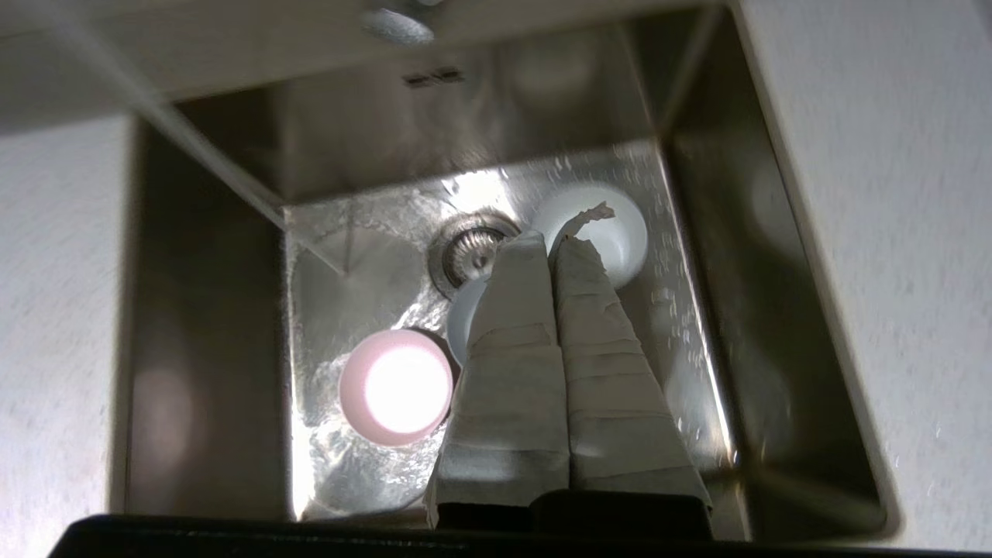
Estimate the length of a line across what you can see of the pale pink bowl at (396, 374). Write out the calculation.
Real size ≈ 12.6 cm
Endpoints: (396, 329), (396, 447)
Size in the image = 447 − 329 = 118 px
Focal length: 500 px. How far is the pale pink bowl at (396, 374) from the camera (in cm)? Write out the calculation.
Depth = focal length × real size ÷ size in the image = 500 × 12.6 ÷ 118 = 53.4 cm
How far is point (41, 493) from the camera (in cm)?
35.0
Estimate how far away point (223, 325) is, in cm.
49.2
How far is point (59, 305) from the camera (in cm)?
38.6
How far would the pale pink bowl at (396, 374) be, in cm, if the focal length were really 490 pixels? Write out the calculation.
Depth = focal length × real size ÷ size in the image = 490 × 12.6 ÷ 118 = 52.3 cm
